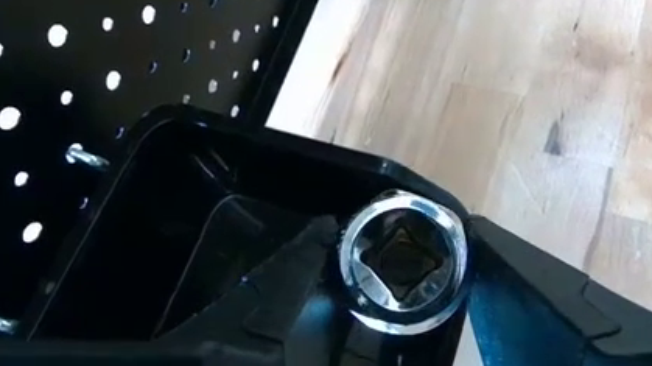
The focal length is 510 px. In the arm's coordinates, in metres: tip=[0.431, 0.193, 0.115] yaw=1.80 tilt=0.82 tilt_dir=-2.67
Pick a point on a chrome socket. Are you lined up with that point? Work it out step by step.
Chrome socket: pixel (402, 263)
Going straight down, the gripper lands at: (408, 240)
Offset right in the image: about 0.000 m
Offset up in the image: about -0.007 m
Image right, in the arm's axes = (cos(yaw), sin(yaw)) = (cos(1.80), sin(1.80)) = (-0.227, 0.974)
Image up, in the arm's axes = (-sin(yaw), cos(yaw)) = (-0.974, -0.227)
Move = offset right * image right + offset up * image up = 0.000 * (-0.227, 0.974) + (-0.007) * (-0.974, -0.227) = (0.007, 0.002) m
New position = tip + move = (0.431, 0.193) + (0.007, 0.002) = (0.438, 0.195) m
Length of the move = sqrt(0.007^2 + 0.002^2) = 0.007 m
Lined up (within 0.02 m)? 0.007 < 0.02, so yes
